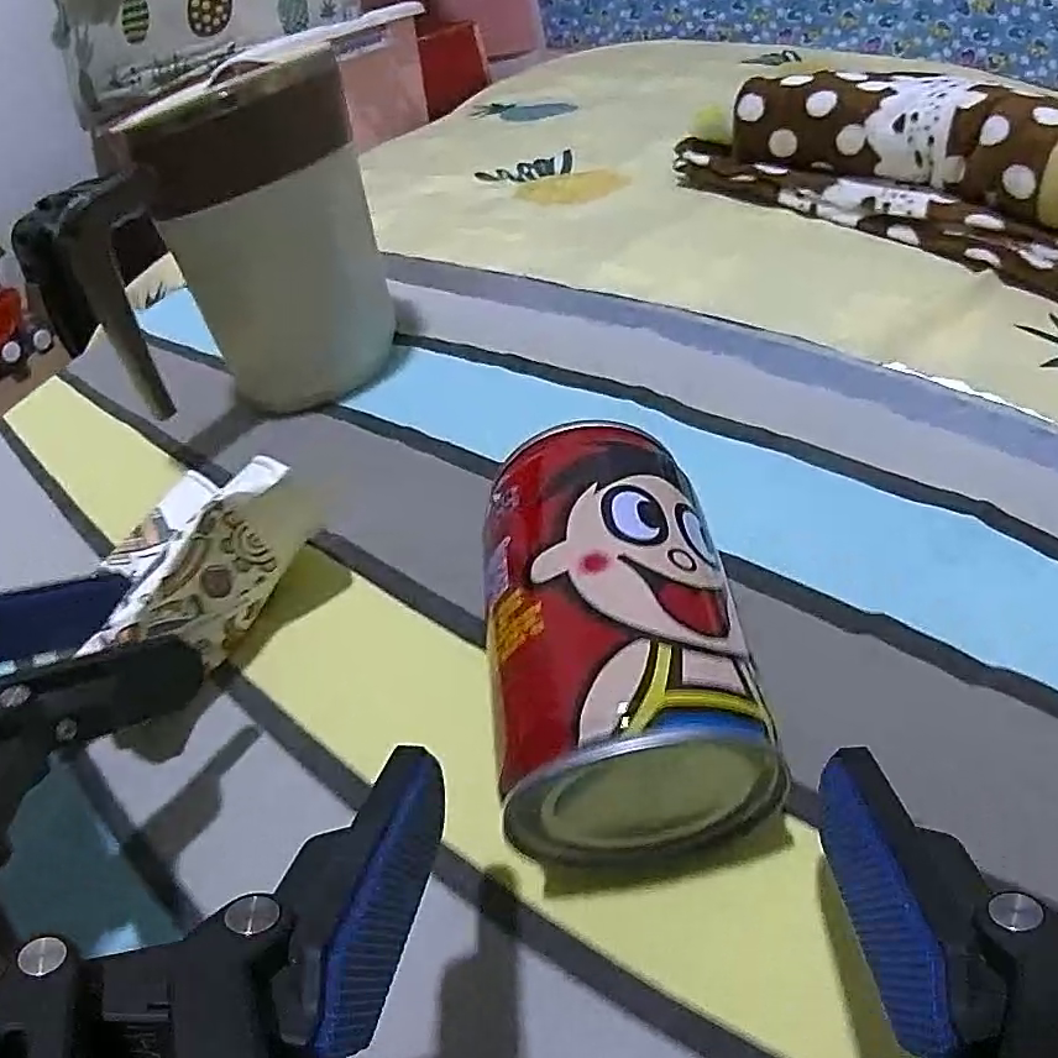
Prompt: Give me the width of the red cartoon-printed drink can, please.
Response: I'd say 46 millimetres.

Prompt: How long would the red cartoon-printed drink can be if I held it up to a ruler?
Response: Estimated 95 millimetres.

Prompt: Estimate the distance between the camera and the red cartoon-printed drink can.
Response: Around 123 millimetres.

